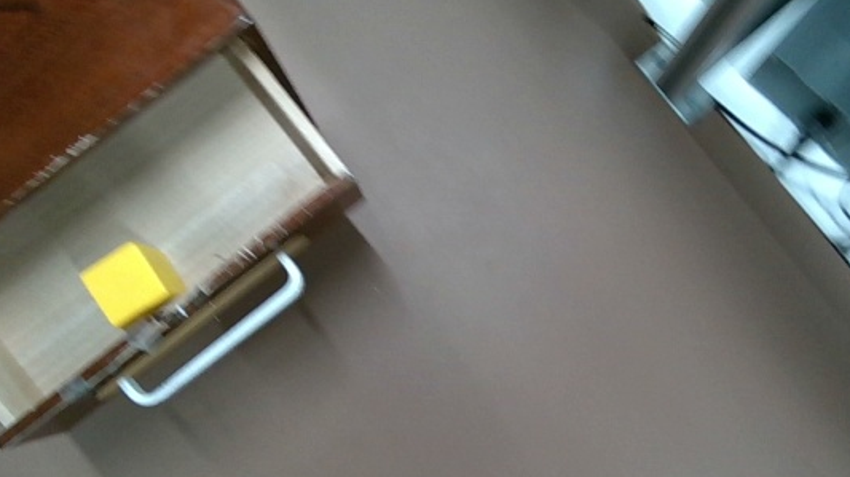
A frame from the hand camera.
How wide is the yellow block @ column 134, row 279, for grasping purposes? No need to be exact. 60 mm.
